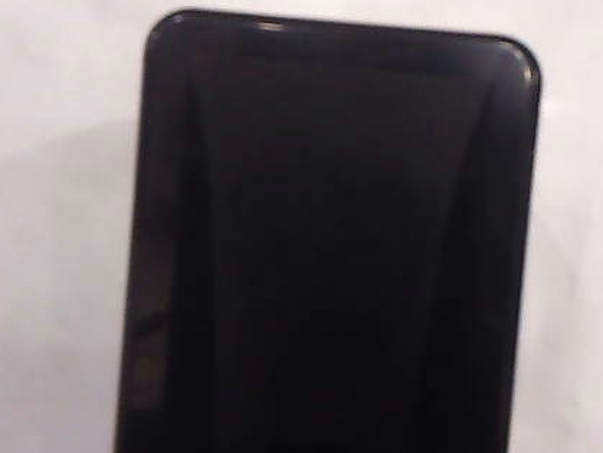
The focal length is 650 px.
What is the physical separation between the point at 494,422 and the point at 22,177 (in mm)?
93

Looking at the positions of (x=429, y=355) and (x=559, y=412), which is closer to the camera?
(x=429, y=355)

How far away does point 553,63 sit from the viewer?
135mm

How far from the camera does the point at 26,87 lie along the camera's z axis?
12.5cm

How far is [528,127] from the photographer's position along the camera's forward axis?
82 millimetres

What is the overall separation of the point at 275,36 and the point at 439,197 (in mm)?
29

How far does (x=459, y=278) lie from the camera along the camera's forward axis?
0.082m

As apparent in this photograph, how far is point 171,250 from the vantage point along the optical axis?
83 mm

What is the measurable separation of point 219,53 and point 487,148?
0.036 metres

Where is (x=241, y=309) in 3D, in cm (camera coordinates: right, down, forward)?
(-0.8, 1.0, 8.3)

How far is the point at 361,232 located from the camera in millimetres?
82

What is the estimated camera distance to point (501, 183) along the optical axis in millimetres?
82

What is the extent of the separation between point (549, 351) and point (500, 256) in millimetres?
66

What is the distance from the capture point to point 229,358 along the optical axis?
0.083 meters

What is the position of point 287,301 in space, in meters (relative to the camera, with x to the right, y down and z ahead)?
(-0.002, 0.009, 0.083)

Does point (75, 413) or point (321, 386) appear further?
point (75, 413)

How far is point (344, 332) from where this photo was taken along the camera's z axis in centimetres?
8.2

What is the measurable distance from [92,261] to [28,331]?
17mm

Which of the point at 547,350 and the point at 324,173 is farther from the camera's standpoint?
the point at 547,350

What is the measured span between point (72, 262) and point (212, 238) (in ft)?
0.176

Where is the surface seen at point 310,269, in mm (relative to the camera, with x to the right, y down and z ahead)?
(1, 5, 83)
